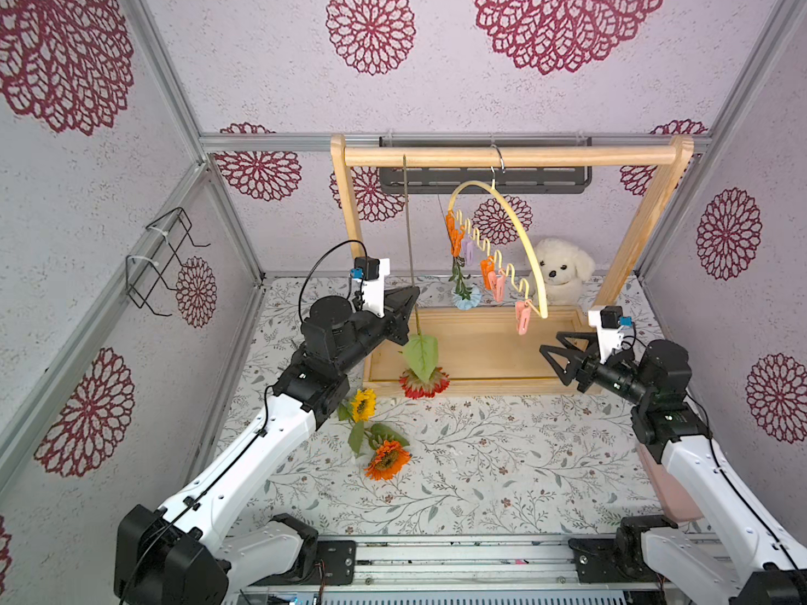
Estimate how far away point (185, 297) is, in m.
0.94
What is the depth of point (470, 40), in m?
0.80
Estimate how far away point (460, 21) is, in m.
0.78
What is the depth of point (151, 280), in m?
0.78
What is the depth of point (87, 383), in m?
0.67
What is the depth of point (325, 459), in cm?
88.6
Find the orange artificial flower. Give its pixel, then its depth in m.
(390, 457), 0.842 m
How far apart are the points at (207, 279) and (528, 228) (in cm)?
86.9
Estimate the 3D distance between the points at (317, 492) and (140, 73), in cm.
89.6
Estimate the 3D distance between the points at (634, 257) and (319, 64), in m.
0.74
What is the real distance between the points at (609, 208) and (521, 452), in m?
0.70
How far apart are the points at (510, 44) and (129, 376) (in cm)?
97.1
